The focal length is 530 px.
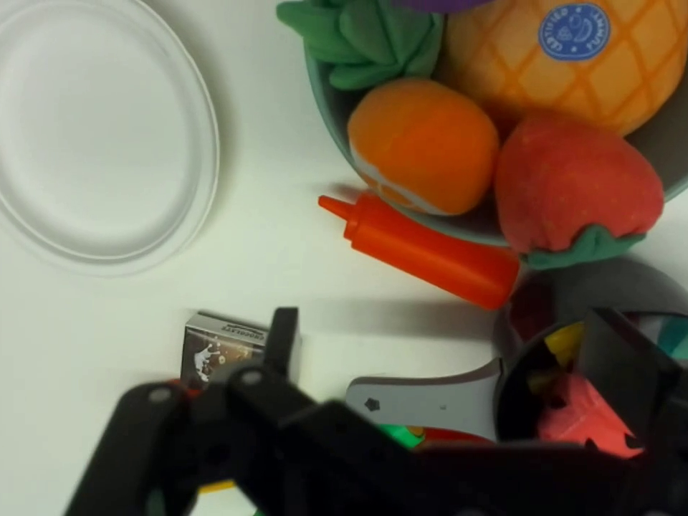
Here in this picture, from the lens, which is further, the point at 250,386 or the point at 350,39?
the point at 350,39

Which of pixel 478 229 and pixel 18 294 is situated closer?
pixel 478 229

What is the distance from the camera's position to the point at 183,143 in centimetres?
31.5

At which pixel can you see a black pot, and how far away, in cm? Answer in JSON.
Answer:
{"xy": [622, 282], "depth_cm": 24.9}

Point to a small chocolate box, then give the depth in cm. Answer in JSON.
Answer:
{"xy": [213, 355], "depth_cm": 34.2}

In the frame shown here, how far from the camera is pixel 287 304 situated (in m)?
0.341

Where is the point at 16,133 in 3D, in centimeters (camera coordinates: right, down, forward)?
(-21.1, -8.0, 33.6)

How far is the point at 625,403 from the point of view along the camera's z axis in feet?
0.446

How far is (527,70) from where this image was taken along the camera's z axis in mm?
195

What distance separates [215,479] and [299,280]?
8.69 inches

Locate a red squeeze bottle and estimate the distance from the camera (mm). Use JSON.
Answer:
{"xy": [434, 251], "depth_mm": 280}

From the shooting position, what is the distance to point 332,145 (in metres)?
0.303

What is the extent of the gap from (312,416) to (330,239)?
0.230 metres

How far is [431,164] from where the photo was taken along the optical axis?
7.25 inches

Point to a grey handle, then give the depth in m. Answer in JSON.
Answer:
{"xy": [428, 402], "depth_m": 0.259}

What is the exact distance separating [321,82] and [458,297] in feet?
0.536

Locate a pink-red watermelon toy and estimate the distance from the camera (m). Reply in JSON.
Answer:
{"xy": [575, 408], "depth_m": 0.267}

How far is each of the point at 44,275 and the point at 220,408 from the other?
1.049 feet

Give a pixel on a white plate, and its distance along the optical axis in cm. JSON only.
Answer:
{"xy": [84, 129], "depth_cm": 32.6}

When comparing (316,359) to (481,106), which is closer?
(481,106)

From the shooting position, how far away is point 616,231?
0.569 feet

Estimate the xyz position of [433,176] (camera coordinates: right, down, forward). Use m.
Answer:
(0.031, -0.029, 0.186)

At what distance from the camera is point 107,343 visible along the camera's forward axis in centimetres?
38.0
